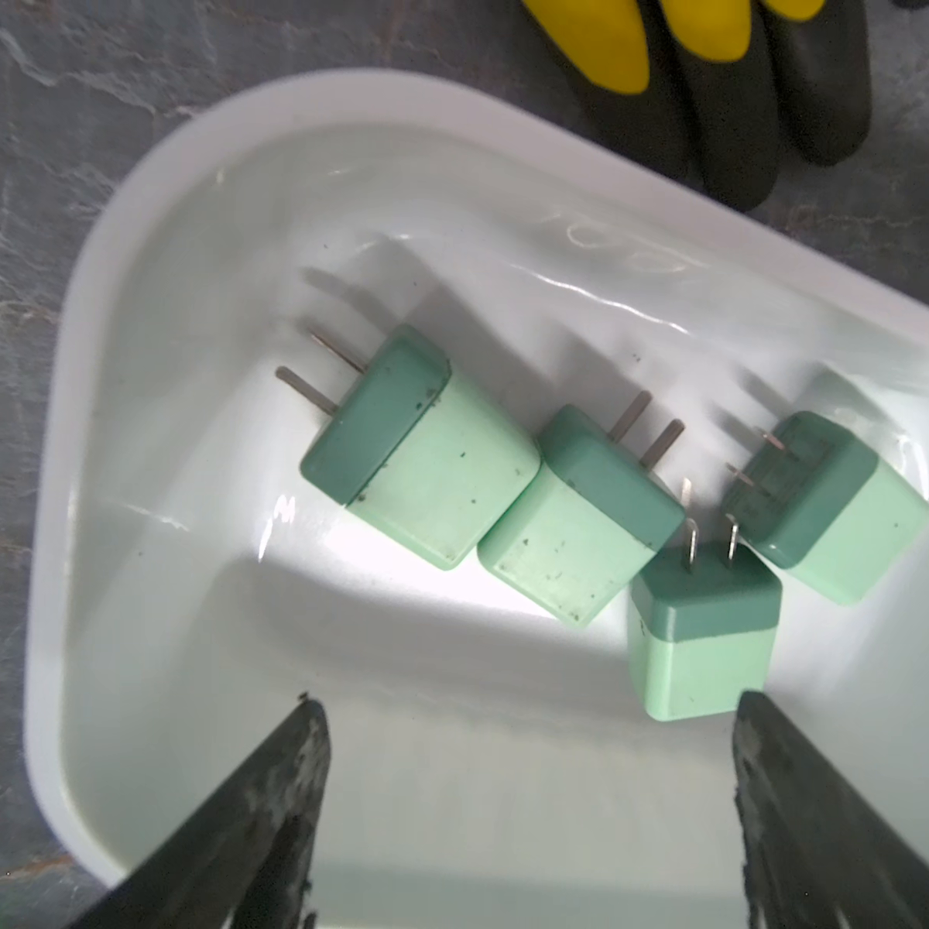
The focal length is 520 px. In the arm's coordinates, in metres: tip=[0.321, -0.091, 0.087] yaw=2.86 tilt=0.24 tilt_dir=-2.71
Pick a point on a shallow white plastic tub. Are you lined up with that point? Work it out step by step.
Shallow white plastic tub: at (519, 779)
Going straight down, the gripper lands at: (477, 549)
Offset right in the picture ≈ 0.009 m
Offset up in the picture ≈ -0.066 m
Picture right, in the arm's axes = (cos(yaw), sin(yaw)) = (cos(2.86), sin(2.86)) = (-0.961, 0.278)
Picture up, in the arm's axes = (-sin(yaw), cos(yaw)) = (-0.278, -0.961)
Move = offset right × picture right + offset up × picture up = 0.009 × (-0.961, 0.278) + (-0.066) × (-0.278, -0.961) = (0.010, 0.066) m
New position = tip + move = (0.321, -0.091) + (0.010, 0.066) = (0.331, -0.025) m
Distance to move = √(0.010² + 0.066²) = 0.067 m
Lined up (within 0.02 m)? 0.067 ≥ 0.02, so no
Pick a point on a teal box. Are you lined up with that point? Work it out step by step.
Teal box: at (704, 608)
Going straight down, the gripper lands at: (477, 549)
Offset right in the picture ≈ 0.063 m
Offset up in the picture ≈ -0.009 m
Picture right, in the arm's axes = (cos(yaw), sin(yaw)) = (cos(2.86), sin(2.86)) = (-0.961, 0.278)
Picture up, in the arm's axes = (-sin(yaw), cos(yaw)) = (-0.278, -0.961)
Move = offset right × picture right + offset up × picture up = 0.063 × (-0.961, 0.278) + (-0.009) × (-0.278, -0.961) = (-0.058, 0.026) m
New position = tip + move = (0.321, -0.091) + (-0.058, 0.026) = (0.263, -0.065) m
Distance to move = √((-0.058)² + 0.026²) = 0.064 m
Lined up (within 0.02 m)? 0.064 ≥ 0.02, so no
